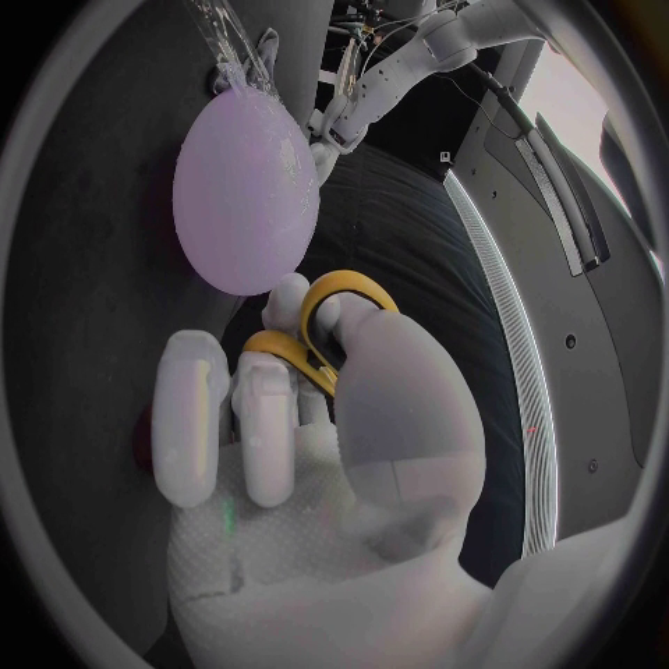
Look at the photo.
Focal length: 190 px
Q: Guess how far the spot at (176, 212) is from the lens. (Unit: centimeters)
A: I'd say 12.1 centimeters.
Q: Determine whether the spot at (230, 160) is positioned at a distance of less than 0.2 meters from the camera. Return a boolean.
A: true
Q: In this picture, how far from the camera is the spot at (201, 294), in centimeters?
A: 24.8 centimeters, roughly.
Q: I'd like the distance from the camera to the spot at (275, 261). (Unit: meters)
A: The camera is 0.167 meters from the spot at (275, 261).
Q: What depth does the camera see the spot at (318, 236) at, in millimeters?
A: Close to 990 millimeters.
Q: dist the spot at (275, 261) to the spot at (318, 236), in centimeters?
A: ~90.5 centimeters
